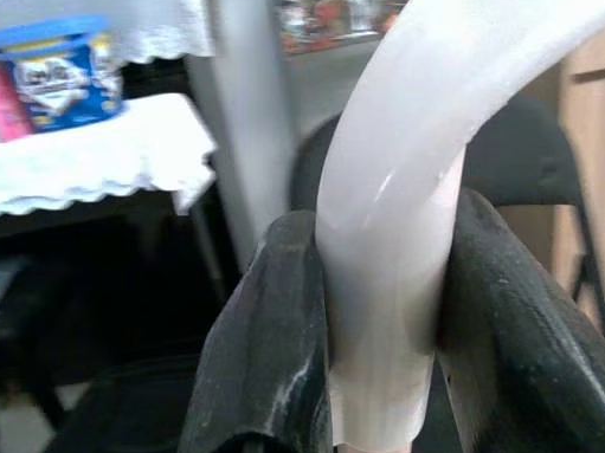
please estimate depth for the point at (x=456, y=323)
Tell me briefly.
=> The camera is 7.0 cm from the point at (x=456, y=323).
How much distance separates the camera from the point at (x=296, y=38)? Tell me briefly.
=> Maybe 105.5 cm.
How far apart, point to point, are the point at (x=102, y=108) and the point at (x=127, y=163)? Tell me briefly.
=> Around 14.8 cm.
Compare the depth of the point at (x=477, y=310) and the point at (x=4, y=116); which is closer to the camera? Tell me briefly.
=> The point at (x=477, y=310), by the look of it.
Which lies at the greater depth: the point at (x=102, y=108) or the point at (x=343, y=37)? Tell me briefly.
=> That's the point at (x=343, y=37).
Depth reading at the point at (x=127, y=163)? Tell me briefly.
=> It's 79.0 cm away.
